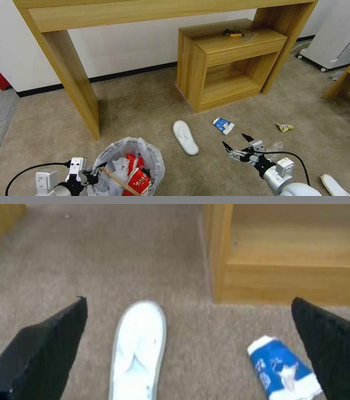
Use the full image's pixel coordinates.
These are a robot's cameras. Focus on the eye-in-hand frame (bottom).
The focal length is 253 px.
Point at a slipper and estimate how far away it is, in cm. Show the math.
Position in the image: (136, 370)
Edges: (110, 369), (159, 375)
Apparent size = √((159 − 110)² + (375 − 369)²) = 49 px
Physical size ≈ 9.2 cm
Distance from the camera = focal length × physical size ÷ apparent size = 253 × 9.2 ÷ 49 = 47.5 cm
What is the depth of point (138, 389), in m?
0.448
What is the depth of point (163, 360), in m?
0.514
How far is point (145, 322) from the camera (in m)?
0.544
